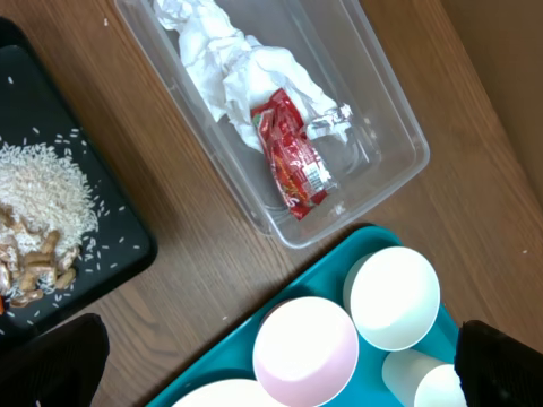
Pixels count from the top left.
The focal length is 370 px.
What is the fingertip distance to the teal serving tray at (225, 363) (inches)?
around 14.0 in

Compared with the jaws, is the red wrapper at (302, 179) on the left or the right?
right

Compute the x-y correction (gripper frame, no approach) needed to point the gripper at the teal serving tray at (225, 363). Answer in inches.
left by 2.5 in, then down by 10.7 in

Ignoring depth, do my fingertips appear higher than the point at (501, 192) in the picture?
no

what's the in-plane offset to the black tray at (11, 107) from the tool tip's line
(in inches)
left by 10.5 in, then up by 0.0 in

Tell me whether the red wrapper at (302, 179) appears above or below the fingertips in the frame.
above

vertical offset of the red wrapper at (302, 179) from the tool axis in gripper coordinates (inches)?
down by 3.3 in

